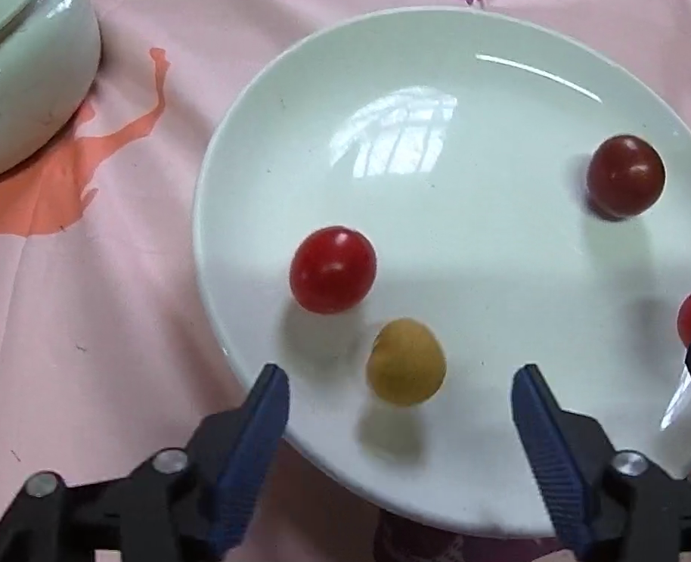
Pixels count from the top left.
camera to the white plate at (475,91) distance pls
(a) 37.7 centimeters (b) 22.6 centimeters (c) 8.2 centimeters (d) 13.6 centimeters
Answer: b
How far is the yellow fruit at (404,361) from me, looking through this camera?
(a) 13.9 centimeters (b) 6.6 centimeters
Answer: a
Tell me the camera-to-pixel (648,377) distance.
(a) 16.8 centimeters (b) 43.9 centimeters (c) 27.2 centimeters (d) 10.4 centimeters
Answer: a
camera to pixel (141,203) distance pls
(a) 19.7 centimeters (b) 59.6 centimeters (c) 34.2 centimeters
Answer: a
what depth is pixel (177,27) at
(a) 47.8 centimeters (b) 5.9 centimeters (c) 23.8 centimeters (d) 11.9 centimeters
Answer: c
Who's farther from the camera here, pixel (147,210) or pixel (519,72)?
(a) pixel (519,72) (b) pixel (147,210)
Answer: a
